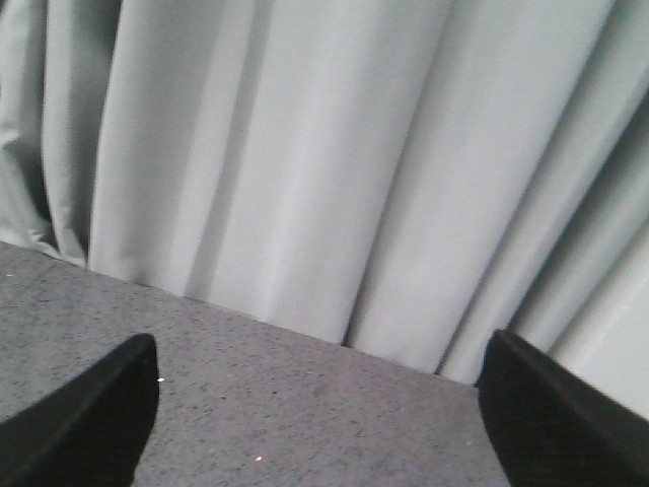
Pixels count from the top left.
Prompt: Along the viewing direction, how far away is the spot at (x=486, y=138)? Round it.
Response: The depth is 44 centimeters.

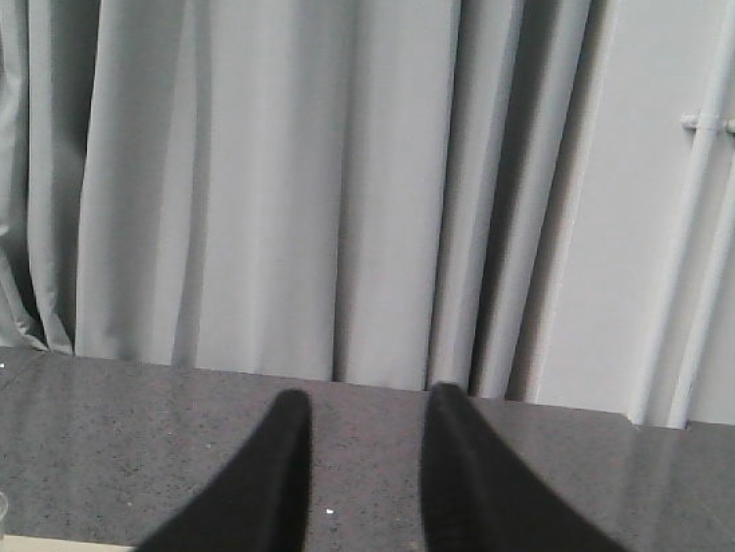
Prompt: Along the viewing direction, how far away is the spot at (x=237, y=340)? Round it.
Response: The depth is 78 centimeters.

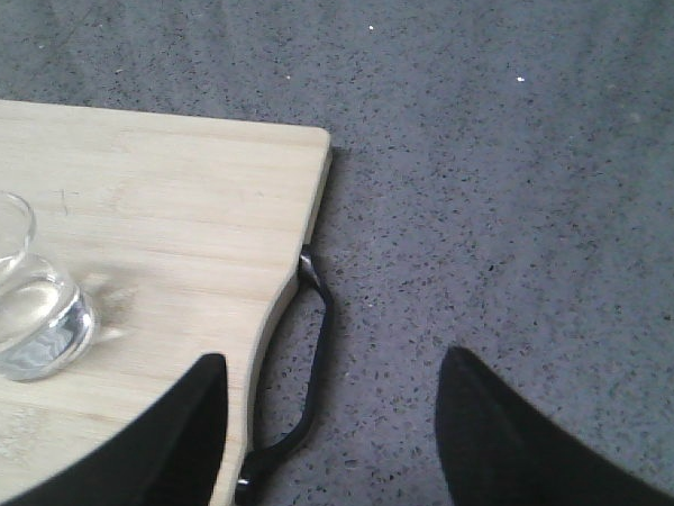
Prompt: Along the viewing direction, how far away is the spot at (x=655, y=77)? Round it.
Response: The depth is 36 centimeters.

